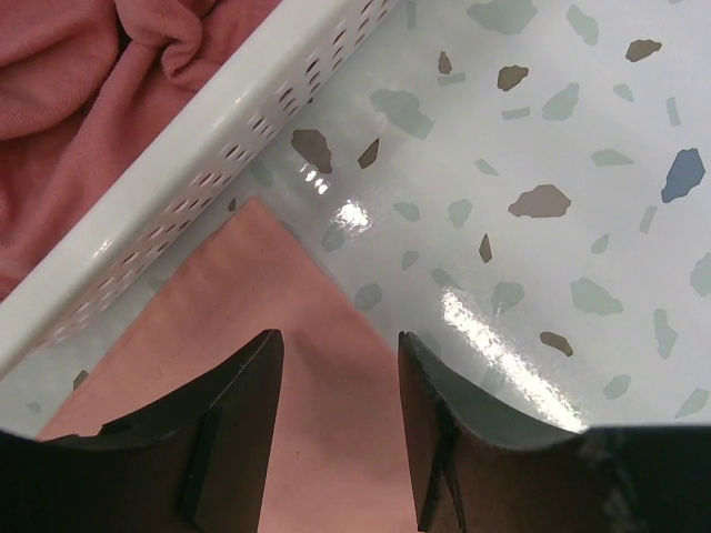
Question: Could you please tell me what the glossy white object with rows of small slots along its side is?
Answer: A plastic basket

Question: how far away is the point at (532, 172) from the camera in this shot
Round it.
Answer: 16 centimeters

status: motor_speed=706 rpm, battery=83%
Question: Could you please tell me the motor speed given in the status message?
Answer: 706 rpm

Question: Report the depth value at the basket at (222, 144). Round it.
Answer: 9 centimeters

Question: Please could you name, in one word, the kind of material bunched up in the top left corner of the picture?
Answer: Fabric

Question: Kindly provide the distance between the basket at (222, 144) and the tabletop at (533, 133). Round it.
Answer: 12 centimeters

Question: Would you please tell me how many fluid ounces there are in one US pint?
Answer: 16 fluid ounces

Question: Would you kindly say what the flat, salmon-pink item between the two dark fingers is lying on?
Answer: The speckled white surface

